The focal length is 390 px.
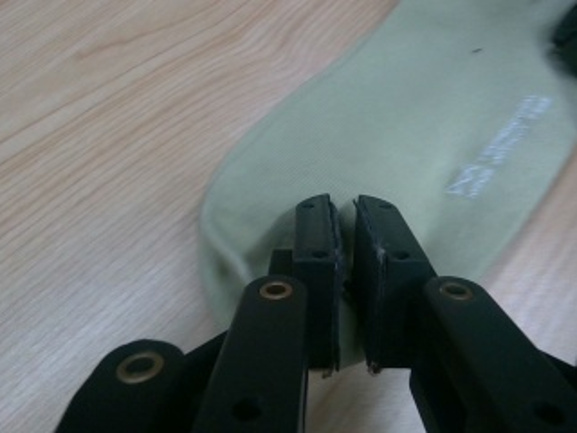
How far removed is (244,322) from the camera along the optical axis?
64 millimetres

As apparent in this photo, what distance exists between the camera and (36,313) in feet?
0.36

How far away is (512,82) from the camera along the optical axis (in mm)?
138

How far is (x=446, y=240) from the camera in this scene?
0.10m

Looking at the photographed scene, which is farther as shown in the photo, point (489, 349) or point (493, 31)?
point (493, 31)

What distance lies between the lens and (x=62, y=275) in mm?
113

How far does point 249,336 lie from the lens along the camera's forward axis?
0.200 feet

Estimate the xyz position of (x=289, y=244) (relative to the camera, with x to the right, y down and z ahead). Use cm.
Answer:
(0.0, 0.7, 9.9)

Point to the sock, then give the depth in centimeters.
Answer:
(430,116), 12.7 centimeters

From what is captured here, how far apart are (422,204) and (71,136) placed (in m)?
0.11

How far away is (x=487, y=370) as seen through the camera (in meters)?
0.05

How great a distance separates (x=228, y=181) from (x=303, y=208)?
23mm

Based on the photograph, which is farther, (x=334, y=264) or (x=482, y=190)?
(x=482, y=190)

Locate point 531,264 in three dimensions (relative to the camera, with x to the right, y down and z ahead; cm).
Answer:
(7.4, 1.5, 11.5)

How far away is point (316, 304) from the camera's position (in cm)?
7.6

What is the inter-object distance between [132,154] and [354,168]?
0.231ft

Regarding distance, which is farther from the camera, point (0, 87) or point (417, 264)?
point (0, 87)

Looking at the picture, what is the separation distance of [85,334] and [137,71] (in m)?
0.09
